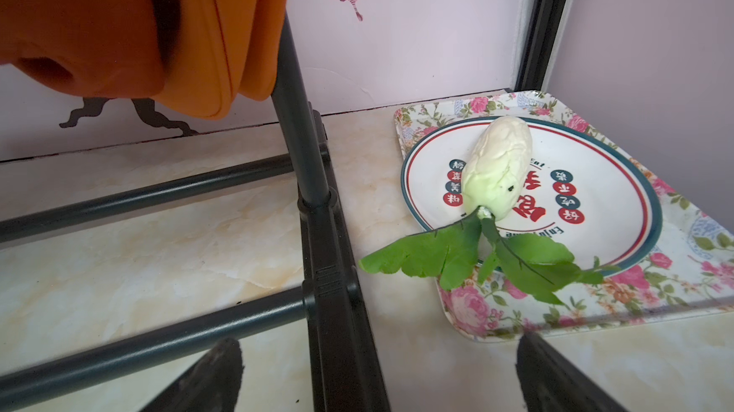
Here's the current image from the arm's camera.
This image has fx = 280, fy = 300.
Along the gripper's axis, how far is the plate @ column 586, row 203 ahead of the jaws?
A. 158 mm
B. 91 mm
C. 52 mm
A
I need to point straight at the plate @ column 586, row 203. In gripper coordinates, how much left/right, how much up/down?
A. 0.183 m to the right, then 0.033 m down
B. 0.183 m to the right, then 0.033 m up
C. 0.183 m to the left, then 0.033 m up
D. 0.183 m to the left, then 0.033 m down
A
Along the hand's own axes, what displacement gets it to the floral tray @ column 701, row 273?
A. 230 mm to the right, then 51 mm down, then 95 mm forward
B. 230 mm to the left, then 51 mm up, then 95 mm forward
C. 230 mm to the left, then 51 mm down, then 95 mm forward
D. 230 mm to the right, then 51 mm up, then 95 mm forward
A
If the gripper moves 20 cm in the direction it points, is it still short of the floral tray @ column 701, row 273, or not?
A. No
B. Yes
A
